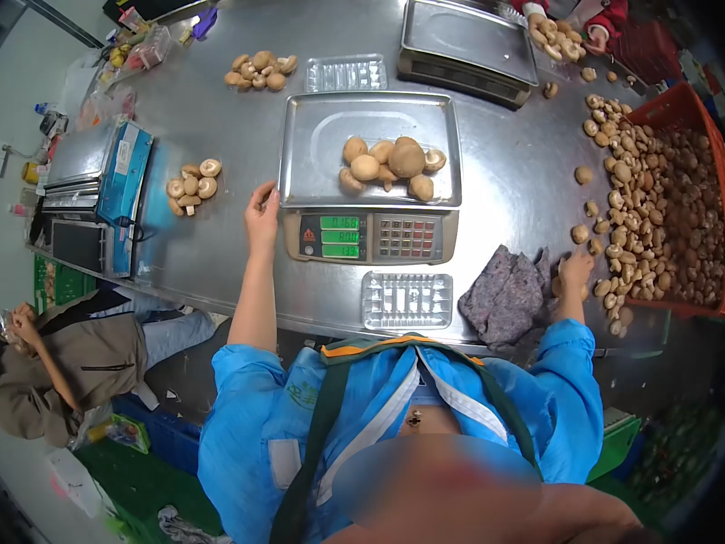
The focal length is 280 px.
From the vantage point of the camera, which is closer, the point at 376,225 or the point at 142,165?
the point at 376,225

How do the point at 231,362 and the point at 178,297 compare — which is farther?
the point at 178,297

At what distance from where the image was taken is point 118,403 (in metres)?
1.367

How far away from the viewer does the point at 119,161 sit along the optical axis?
48.8cm

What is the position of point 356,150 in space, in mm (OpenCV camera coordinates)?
(-8, -207, 446)

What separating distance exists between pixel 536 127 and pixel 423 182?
46.3cm

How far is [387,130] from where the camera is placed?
0.478 m

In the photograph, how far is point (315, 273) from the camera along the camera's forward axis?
594 mm

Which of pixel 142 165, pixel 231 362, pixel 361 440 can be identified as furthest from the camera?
pixel 142 165

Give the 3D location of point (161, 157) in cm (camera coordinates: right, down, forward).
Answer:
(-63.1, -36.1, 65.8)

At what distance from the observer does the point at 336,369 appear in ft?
0.958

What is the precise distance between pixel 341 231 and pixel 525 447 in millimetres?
464

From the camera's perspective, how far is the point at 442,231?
52.1 centimetres

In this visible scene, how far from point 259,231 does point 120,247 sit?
53.5cm

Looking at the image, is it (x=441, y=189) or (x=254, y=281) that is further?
(x=441, y=189)

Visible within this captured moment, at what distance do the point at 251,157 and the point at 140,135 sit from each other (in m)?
0.384

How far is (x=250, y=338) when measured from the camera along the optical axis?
398 millimetres

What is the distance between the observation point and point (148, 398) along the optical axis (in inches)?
59.72

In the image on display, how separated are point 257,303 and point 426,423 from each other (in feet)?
1.003

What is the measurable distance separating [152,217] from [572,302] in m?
1.064

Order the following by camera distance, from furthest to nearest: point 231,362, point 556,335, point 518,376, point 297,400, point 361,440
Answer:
point 556,335
point 231,362
point 518,376
point 297,400
point 361,440

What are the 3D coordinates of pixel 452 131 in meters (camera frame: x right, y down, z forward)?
(0.173, -0.262, 0.459)

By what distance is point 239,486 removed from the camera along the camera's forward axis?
0.488ft
